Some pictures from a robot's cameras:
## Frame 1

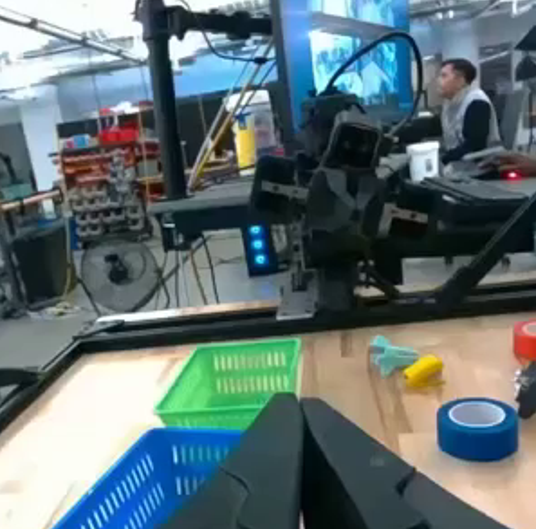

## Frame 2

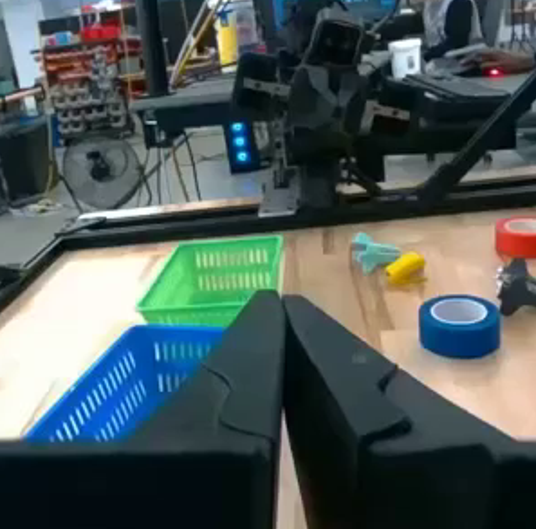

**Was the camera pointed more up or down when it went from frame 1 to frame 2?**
Down

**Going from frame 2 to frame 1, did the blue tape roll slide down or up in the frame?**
Down

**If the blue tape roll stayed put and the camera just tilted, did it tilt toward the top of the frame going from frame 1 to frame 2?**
No

